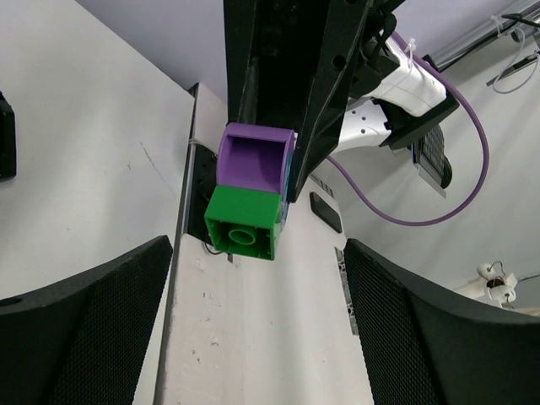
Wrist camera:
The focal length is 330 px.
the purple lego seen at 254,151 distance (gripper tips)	4.3 cm
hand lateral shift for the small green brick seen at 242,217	left by 0.6 cm
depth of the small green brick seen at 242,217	14.4 cm
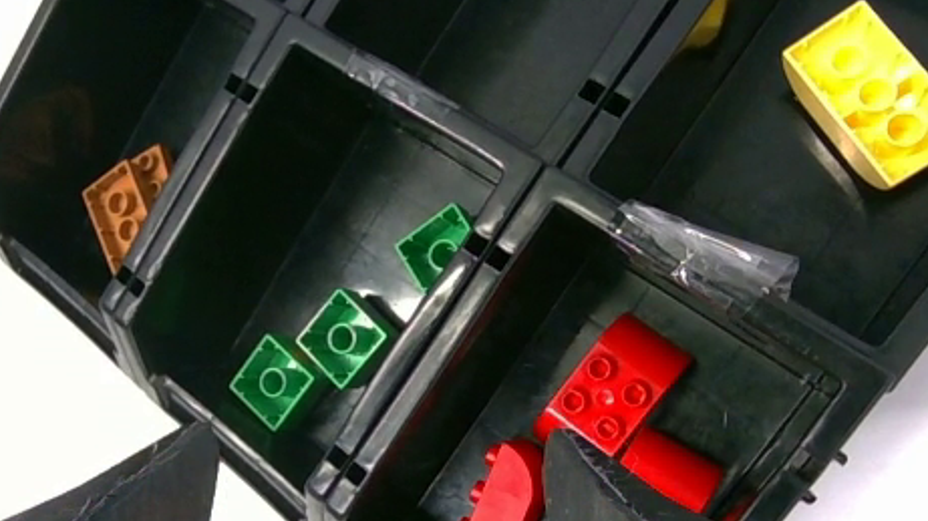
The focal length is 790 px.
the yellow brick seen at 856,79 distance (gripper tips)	24.2 cm
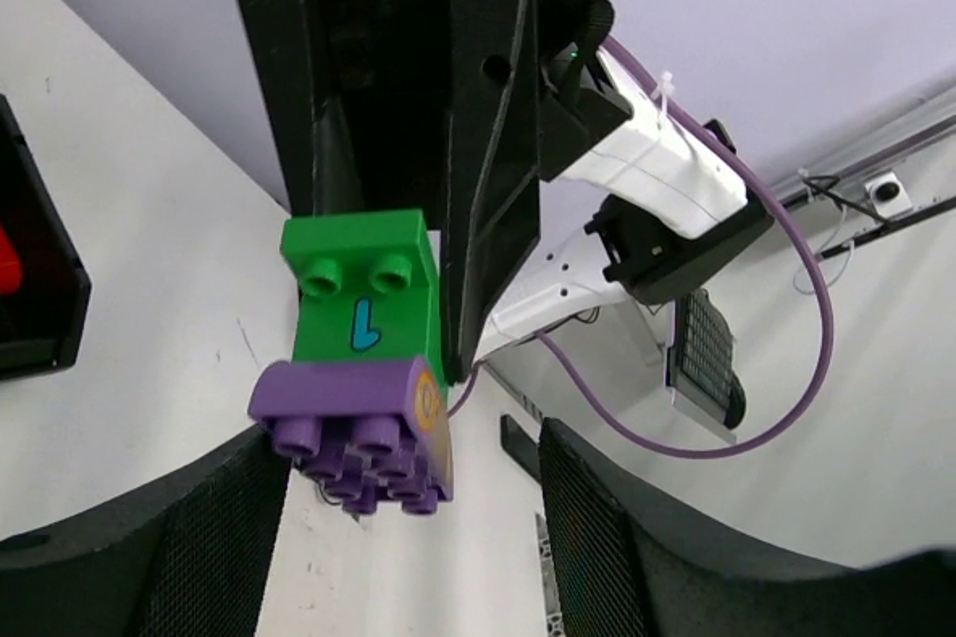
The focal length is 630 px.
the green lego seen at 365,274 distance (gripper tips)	3.8 cm
